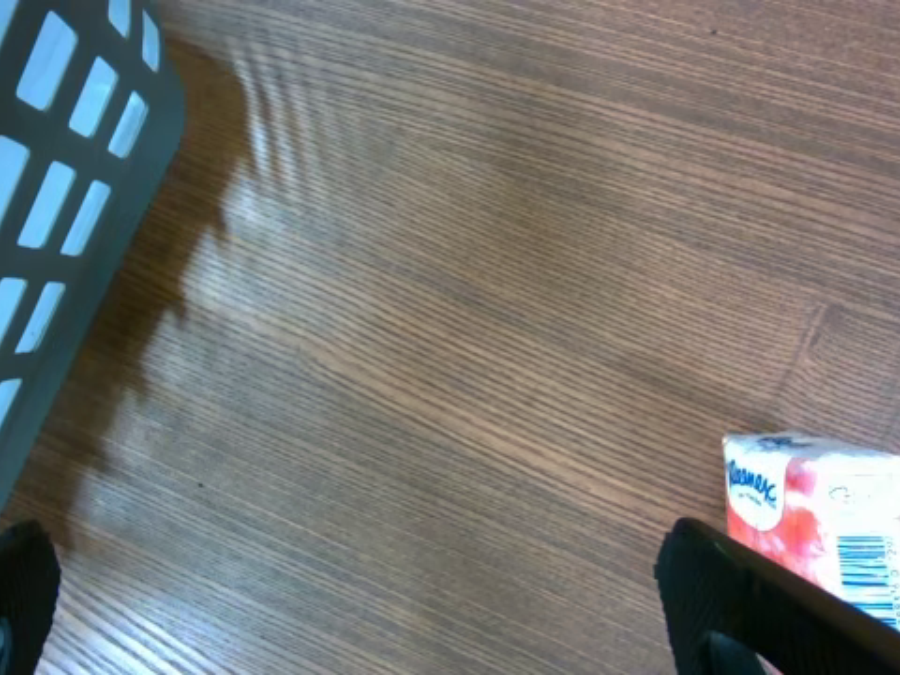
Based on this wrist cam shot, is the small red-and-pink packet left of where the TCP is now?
nope
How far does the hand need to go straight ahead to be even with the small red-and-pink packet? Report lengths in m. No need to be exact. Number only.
0.06
